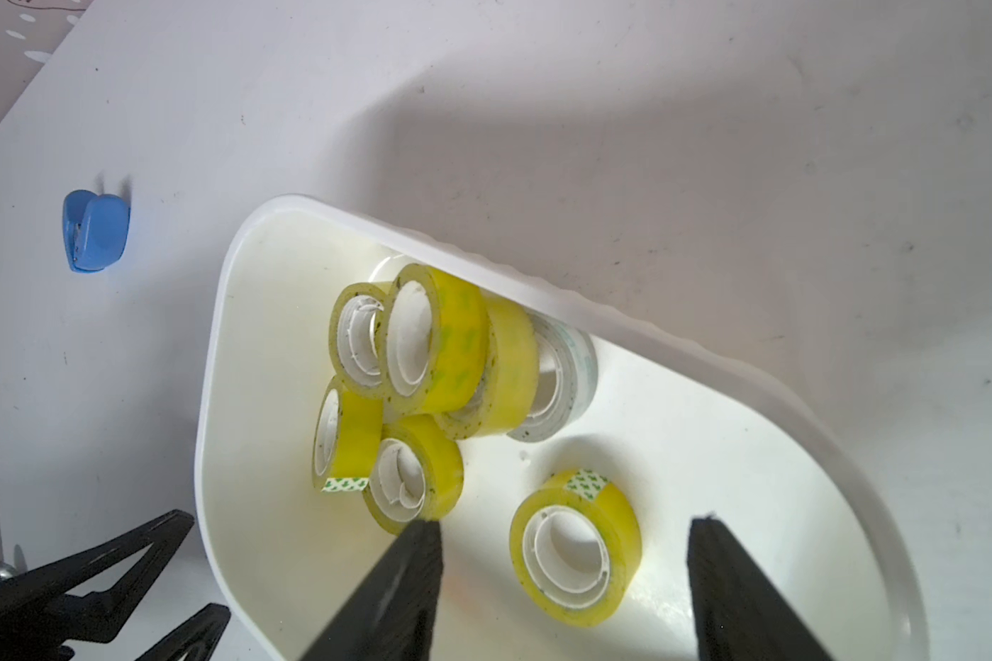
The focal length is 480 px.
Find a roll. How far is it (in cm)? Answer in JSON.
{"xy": [574, 525], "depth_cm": 18.6}
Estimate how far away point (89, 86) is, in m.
0.40
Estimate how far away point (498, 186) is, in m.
0.21
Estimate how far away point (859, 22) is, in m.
0.15
